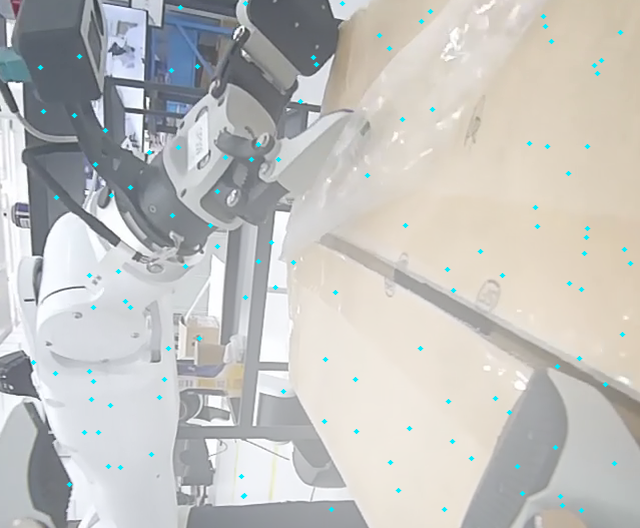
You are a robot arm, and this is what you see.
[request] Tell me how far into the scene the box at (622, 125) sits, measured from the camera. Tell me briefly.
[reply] Looks like 106 mm.
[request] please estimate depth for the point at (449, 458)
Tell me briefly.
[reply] Looks like 152 mm.
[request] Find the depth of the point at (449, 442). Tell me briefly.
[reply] Roughly 153 mm.
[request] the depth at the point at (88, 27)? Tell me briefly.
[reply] Roughly 241 mm.
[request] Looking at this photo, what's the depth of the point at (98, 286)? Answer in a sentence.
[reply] It's roughly 314 mm from the lens.
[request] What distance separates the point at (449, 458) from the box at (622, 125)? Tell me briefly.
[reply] Roughly 105 mm.
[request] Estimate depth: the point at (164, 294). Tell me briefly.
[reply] Maybe 345 mm.
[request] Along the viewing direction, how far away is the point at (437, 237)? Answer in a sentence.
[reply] It's roughly 176 mm from the lens.
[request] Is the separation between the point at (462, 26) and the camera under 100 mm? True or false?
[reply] False.
